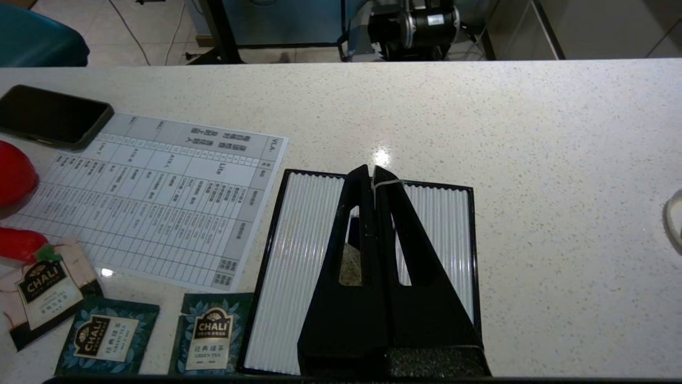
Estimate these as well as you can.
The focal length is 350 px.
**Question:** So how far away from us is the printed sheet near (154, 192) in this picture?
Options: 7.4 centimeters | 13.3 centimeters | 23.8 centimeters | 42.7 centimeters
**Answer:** 42.7 centimeters

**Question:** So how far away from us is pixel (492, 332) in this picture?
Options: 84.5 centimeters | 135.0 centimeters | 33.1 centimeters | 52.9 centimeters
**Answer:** 33.1 centimeters

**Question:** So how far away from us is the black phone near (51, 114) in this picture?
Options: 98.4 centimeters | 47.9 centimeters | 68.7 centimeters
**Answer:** 47.9 centimeters

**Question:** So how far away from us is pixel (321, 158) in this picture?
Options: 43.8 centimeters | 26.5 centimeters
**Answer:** 43.8 centimeters

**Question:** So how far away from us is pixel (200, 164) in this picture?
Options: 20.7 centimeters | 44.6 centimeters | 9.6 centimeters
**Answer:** 44.6 centimeters

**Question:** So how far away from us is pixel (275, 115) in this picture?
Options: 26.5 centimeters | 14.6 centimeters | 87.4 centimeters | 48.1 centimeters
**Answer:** 48.1 centimeters

